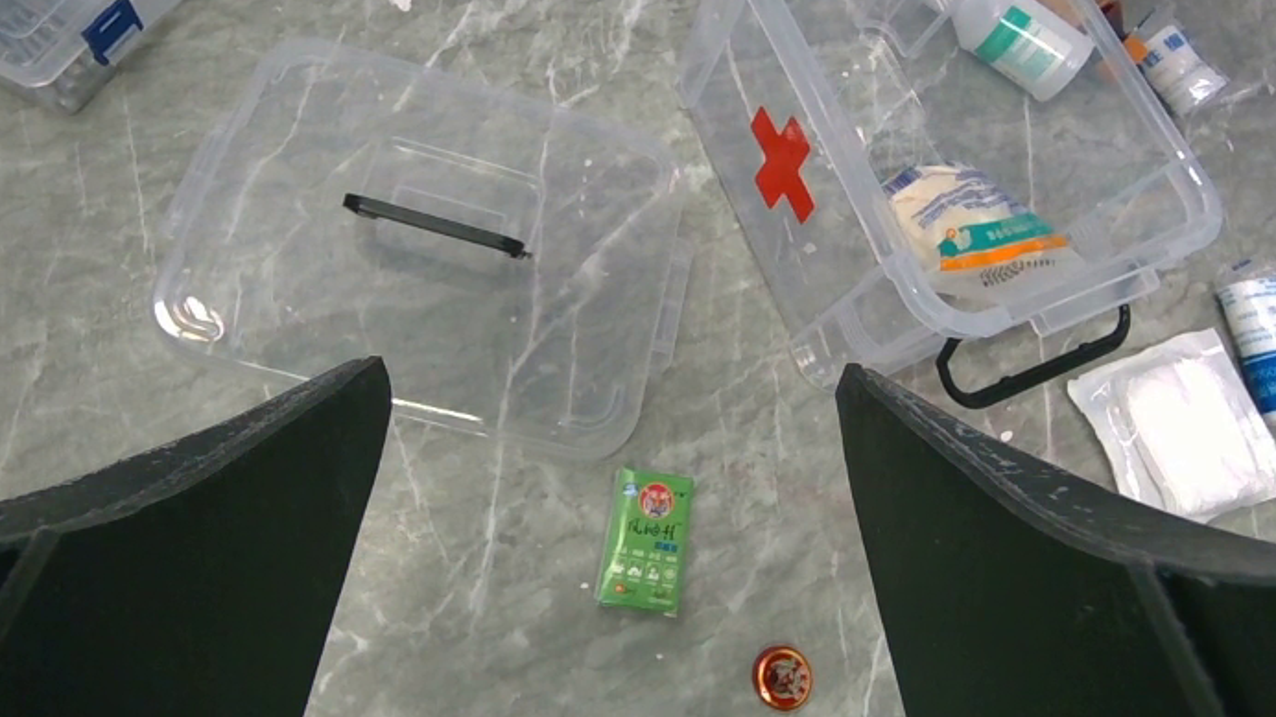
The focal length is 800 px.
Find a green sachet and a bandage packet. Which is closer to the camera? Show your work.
Green sachet: at (653, 494), depth ≈ 35.0 cm
Bandage packet: at (1169, 410), depth ≈ 42.7 cm
Depths: 35.0 < 42.7
Answer: green sachet
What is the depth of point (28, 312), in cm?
33.9
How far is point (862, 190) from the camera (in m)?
0.306
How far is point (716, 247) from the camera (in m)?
0.421
